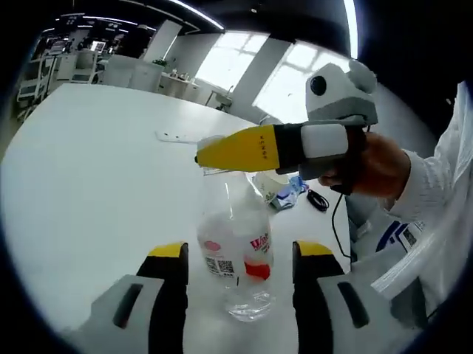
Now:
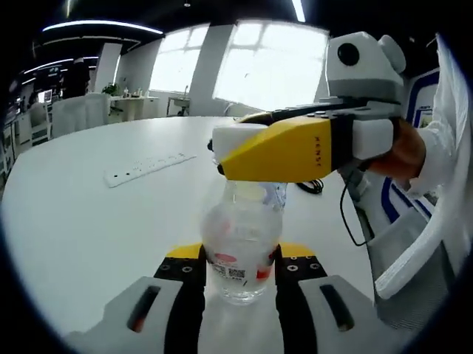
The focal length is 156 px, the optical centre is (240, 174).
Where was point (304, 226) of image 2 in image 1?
[304, 226]
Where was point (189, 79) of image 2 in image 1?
[236, 80]
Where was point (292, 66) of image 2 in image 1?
hidden
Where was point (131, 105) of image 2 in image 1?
[174, 85]
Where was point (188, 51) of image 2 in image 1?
[242, 54]
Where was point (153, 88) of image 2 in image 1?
[199, 77]
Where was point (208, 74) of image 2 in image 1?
[255, 81]
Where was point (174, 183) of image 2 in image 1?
hidden
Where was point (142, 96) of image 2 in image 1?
[187, 80]
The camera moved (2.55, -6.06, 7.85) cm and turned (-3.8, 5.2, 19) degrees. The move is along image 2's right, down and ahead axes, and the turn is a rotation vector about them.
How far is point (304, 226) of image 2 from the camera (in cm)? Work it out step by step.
Match in image 1: (304, 226)
Lens distortion: too large to triangulate
Depth by eye ≈ 30.9 cm
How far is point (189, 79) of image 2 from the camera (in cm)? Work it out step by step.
Match in image 1: (236, 80)
Lens distortion: too large to triangulate
Depth by eye ≈ 279.1 cm
